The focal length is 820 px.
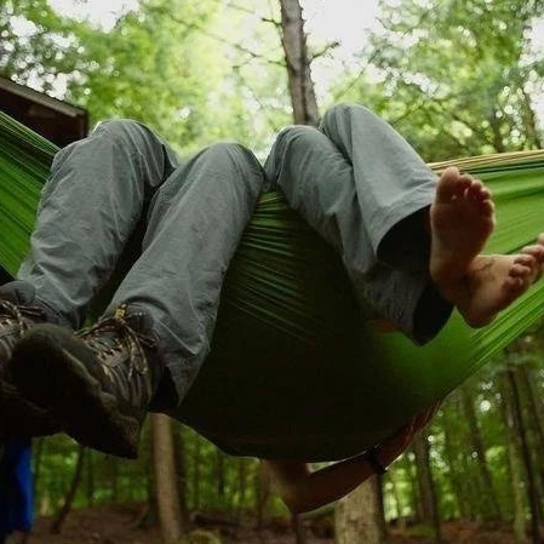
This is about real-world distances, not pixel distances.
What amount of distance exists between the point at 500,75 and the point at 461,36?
25.6 inches

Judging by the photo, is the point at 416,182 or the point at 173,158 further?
the point at 173,158

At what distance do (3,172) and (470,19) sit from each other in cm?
499

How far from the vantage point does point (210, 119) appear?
762cm

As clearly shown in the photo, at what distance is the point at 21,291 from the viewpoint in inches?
40.8

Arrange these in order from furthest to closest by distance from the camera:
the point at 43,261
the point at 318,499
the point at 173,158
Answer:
the point at 318,499 → the point at 173,158 → the point at 43,261

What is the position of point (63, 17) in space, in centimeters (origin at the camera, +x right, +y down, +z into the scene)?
(-164, -200, 648)

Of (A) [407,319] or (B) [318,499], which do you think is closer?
(A) [407,319]

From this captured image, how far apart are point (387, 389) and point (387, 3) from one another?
5142mm

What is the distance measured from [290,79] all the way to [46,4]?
2.79 meters

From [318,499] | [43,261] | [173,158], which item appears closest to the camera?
[43,261]

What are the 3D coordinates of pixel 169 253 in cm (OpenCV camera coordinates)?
(-14, -2, 110)

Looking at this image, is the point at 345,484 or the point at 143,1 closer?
the point at 345,484

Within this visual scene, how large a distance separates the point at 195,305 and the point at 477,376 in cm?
606

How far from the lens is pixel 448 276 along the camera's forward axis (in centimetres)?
105

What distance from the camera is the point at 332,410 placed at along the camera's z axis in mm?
1406

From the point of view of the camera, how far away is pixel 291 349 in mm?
1335

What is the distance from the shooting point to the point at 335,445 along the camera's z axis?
58.0 inches

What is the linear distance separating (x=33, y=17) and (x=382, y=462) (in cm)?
560

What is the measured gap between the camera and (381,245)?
1.07m

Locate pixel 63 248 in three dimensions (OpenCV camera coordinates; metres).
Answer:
(-0.28, -0.03, 1.11)

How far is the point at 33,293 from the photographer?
1.04 m

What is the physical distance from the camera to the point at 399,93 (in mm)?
6121
